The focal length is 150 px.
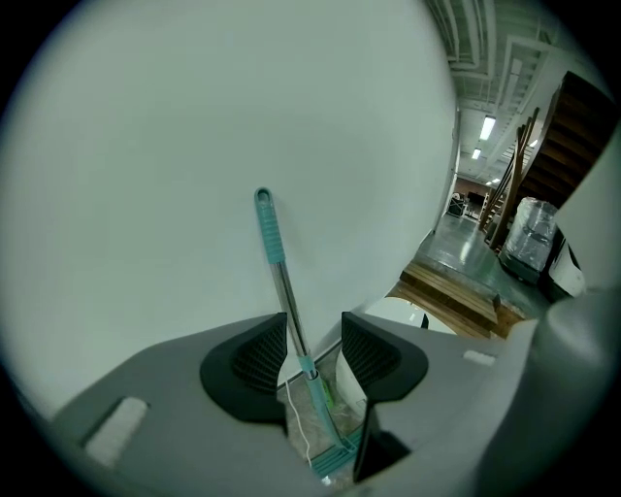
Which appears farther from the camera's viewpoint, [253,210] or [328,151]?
[328,151]

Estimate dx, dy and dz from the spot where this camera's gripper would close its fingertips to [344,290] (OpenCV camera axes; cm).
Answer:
(10.5, 11.4, 38.3)

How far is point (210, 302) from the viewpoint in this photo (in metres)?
0.188

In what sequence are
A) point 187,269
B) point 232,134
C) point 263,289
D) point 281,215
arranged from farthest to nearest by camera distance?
1. point 263,289
2. point 281,215
3. point 187,269
4. point 232,134

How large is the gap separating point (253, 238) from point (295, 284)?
149 millimetres

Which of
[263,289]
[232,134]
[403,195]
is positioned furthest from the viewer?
[403,195]

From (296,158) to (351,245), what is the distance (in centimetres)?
27.5

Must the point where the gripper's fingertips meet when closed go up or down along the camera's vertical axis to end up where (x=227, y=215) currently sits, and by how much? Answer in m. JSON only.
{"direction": "up", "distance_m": 0.087}

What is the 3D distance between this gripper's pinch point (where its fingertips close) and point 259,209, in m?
0.140

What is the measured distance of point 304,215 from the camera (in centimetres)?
24.6

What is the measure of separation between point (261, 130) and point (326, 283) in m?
0.362

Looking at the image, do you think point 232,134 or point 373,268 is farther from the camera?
point 373,268

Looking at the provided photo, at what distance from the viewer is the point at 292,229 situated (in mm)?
243

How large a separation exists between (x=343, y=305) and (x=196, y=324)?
0.498 m

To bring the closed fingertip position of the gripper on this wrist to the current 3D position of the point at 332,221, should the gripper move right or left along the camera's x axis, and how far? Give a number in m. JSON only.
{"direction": "right", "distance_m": 0.033}

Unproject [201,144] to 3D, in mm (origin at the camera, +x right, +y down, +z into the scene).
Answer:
(-117, -104, 113)

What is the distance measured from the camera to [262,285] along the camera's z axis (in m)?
0.245

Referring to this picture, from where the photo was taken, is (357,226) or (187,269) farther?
(357,226)

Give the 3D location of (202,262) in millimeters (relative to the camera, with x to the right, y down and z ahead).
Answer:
(-144, 25, 163)

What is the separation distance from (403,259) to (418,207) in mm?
434

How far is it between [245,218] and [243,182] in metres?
0.048

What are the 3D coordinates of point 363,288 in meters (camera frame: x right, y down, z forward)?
(0.231, 0.209, 0.631)

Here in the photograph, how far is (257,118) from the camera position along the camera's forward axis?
0.136 meters

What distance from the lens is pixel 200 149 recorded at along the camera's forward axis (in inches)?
4.50

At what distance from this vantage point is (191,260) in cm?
15.2

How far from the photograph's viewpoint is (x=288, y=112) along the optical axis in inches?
6.05

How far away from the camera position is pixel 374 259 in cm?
56.9
